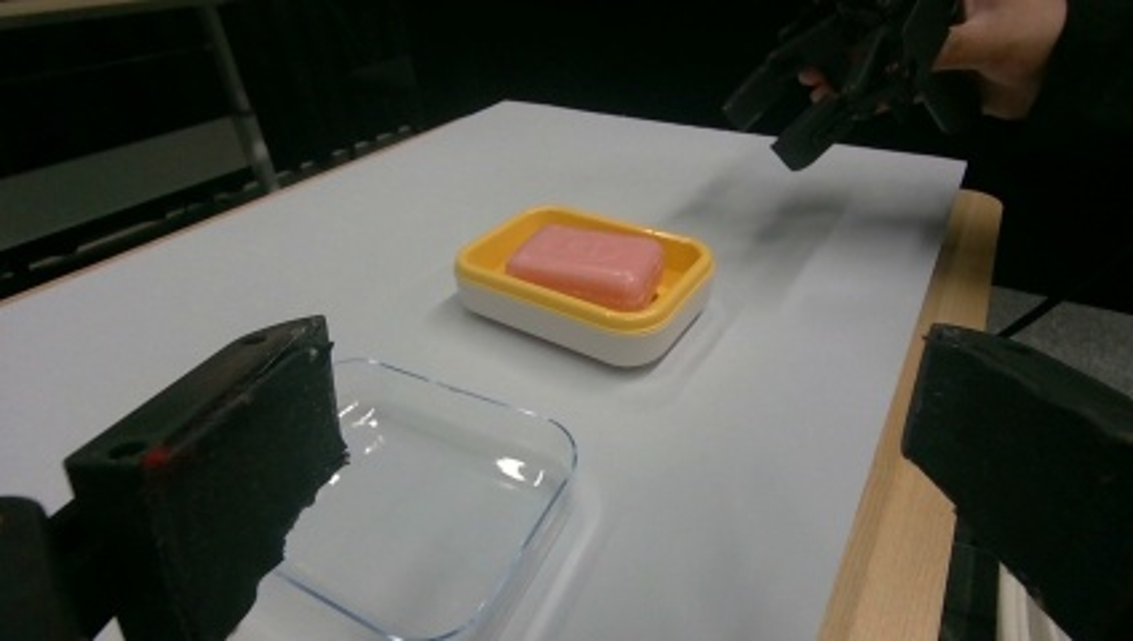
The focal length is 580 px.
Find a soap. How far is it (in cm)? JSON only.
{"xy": [589, 265], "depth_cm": 30.2}
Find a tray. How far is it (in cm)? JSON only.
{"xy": [428, 508], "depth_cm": 23.1}
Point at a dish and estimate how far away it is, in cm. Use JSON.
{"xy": [589, 327], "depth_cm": 28.4}
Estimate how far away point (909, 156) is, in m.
0.527
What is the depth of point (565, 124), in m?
0.655
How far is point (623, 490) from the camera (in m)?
0.234
